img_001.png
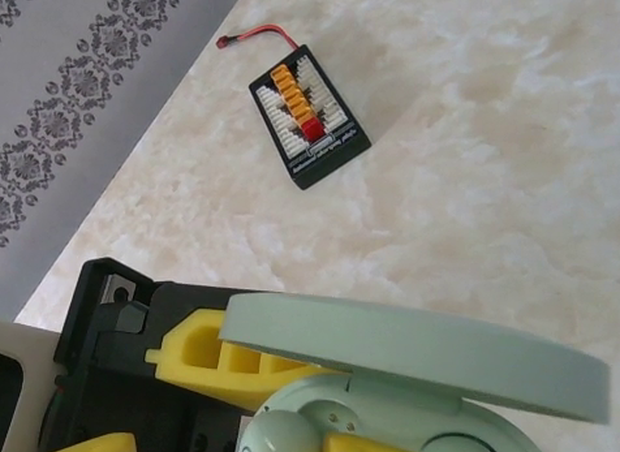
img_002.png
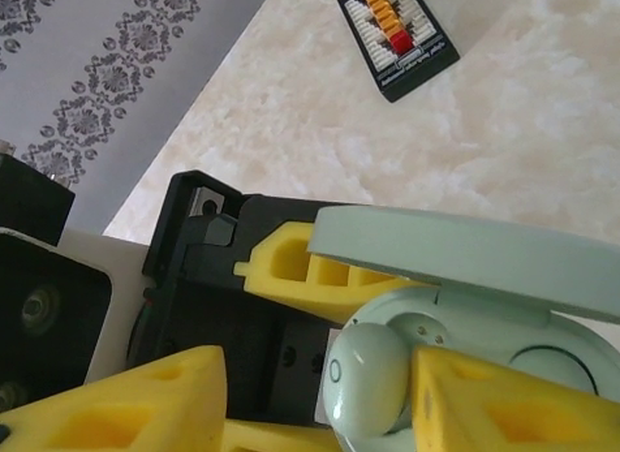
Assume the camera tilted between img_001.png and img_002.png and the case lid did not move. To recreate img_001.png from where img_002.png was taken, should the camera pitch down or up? up
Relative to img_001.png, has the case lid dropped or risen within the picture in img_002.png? risen
